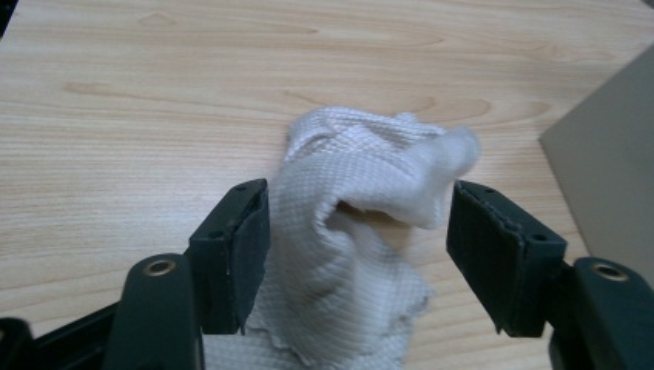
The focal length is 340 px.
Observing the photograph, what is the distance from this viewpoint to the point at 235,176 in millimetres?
172

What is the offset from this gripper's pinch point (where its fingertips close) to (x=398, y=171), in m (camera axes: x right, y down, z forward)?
(0.018, -0.013, 0.017)

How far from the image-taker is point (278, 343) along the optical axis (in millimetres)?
125

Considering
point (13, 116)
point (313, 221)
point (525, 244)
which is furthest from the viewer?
point (13, 116)

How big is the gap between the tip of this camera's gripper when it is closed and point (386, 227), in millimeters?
66

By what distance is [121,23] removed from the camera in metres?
0.204

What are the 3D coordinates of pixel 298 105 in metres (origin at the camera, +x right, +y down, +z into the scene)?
(-0.017, -0.048, 0.201)

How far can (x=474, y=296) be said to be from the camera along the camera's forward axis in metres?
0.166

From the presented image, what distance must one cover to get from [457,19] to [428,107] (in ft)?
0.345

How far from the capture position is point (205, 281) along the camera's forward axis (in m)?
0.071

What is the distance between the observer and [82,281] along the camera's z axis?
5.43 inches

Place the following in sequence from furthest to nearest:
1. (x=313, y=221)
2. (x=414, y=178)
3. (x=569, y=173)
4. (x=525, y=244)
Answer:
1. (x=569, y=173)
2. (x=414, y=178)
3. (x=313, y=221)
4. (x=525, y=244)

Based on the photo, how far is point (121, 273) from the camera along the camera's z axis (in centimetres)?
14.2

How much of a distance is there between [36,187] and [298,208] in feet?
0.414

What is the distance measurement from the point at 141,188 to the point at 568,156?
242 mm

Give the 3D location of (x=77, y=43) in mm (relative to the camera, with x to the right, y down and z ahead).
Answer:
(-143, -81, 191)

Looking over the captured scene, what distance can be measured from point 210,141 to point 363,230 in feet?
0.307

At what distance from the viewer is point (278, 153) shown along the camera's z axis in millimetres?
183

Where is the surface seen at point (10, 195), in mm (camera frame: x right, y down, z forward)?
(-141, 4, 147)

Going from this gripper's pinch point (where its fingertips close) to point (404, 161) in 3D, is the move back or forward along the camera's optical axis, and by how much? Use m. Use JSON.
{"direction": "forward", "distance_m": 0.022}

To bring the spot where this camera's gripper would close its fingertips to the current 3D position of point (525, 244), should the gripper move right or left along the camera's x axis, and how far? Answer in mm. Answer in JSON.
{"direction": "right", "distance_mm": 31}

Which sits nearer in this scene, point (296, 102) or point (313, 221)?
point (313, 221)

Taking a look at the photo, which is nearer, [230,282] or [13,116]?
[230,282]

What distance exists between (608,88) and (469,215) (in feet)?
0.506

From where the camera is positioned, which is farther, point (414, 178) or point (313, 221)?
point (414, 178)

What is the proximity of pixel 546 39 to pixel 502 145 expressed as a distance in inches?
5.41

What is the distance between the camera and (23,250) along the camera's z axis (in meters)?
0.139
